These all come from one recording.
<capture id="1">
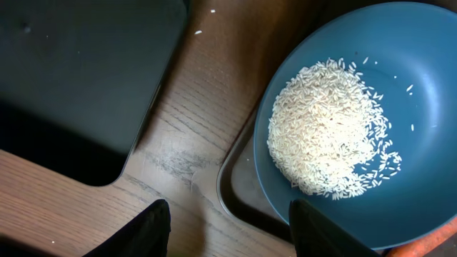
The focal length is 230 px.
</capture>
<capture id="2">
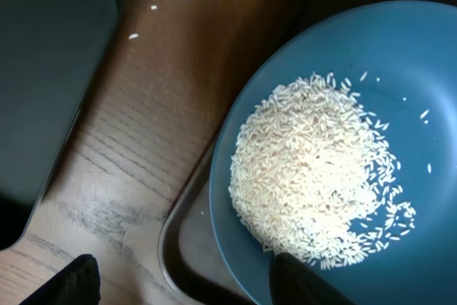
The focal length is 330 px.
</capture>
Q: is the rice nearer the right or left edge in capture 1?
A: right
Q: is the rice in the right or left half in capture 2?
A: right
